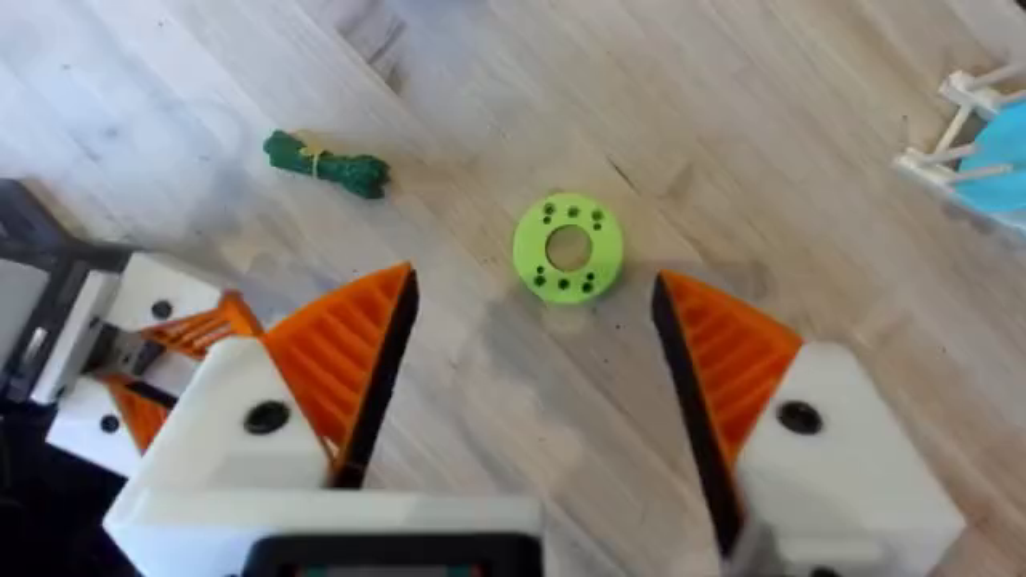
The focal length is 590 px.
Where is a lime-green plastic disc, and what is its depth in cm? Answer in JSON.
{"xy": [569, 247], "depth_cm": 48.9}
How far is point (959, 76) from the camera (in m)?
0.465
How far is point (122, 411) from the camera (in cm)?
32.4
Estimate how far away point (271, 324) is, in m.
0.506
